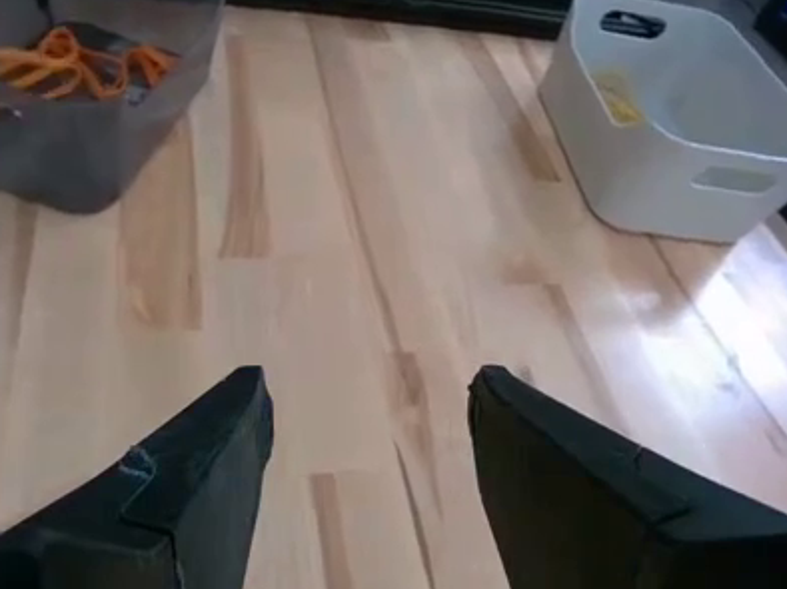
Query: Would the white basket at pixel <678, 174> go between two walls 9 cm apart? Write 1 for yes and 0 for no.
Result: 0
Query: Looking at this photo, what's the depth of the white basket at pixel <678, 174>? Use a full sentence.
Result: From the lens, the white basket at pixel <678, 174> is about 40.3 cm away.
